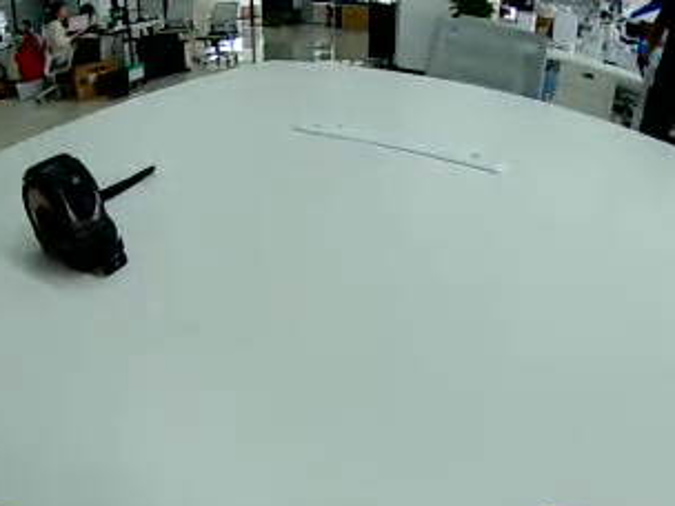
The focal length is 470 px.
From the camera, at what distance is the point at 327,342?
0.935ft

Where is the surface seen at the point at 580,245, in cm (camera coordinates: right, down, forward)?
(23.8, -1.2, 41.7)

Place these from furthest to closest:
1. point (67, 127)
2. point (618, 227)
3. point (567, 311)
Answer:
point (67, 127)
point (618, 227)
point (567, 311)

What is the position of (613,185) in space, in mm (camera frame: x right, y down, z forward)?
(393, -103, 580)

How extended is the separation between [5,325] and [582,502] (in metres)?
0.39

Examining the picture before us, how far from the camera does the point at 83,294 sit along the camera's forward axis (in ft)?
1.03

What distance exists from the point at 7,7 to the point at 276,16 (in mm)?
3738

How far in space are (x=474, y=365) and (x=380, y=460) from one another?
0.09m

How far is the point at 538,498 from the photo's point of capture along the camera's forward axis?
7.66 inches

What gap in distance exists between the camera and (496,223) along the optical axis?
1.446 feet

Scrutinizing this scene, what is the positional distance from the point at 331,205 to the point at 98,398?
0.28 meters

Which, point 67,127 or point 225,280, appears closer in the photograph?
point 225,280

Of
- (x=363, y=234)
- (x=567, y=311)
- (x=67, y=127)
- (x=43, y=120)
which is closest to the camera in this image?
(x=567, y=311)

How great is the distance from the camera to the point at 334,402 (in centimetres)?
24.4

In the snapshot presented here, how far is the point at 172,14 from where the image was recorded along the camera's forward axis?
5.19 m

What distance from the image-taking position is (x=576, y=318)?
1.047 ft

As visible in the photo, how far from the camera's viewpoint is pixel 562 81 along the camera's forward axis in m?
2.70

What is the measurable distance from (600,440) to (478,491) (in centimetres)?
8.8

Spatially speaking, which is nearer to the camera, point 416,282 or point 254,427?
point 254,427

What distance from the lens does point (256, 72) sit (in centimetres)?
110.1

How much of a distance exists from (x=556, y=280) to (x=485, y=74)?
1490 mm

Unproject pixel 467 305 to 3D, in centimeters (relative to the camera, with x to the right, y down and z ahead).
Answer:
(9.3, 3.6, 32.5)

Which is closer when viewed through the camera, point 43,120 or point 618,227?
point 618,227
